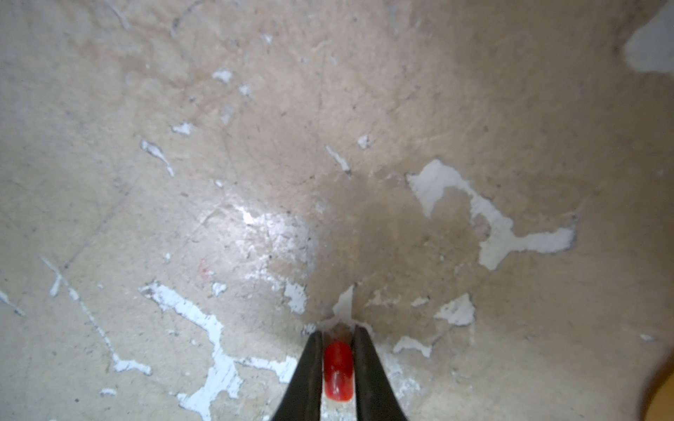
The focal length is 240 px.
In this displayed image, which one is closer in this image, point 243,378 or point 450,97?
point 450,97

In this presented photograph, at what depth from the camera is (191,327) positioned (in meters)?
0.10

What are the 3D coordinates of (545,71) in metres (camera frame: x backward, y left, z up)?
(-0.069, -0.061, 0.038)

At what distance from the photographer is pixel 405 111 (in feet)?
0.24

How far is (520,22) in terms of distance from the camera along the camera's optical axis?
2.59 inches

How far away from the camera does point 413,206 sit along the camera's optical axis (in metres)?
0.08

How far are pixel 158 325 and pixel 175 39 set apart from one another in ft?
0.32

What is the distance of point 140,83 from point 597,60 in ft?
0.44

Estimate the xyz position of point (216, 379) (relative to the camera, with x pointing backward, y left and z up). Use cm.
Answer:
(-10.3, 5.2, -6.9)

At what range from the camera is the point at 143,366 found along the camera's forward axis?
0.333ft

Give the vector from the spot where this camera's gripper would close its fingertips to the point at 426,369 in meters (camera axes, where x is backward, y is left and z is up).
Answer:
(-0.005, -0.038, -0.013)

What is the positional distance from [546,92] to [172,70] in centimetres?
11.1

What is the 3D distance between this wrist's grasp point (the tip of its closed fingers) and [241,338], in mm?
39

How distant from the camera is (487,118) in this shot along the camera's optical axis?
0.238 ft

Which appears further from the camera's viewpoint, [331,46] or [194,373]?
[194,373]

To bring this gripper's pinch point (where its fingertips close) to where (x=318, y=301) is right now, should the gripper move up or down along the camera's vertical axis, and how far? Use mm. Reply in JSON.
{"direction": "up", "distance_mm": 18}

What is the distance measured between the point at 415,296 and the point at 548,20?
0.09 m

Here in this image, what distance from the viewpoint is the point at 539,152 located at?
0.07m

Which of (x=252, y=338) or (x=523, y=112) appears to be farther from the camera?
(x=252, y=338)

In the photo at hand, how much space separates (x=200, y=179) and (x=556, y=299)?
13.6 cm

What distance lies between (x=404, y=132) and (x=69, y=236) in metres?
0.12

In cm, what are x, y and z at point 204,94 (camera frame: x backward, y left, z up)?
(-7.1, 4.0, 3.3)

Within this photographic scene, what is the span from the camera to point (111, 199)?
0.08 meters

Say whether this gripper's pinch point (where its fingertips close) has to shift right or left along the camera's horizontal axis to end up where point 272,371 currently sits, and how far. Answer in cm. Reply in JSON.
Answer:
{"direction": "left", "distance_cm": 2.8}

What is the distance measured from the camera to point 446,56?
6.8 cm
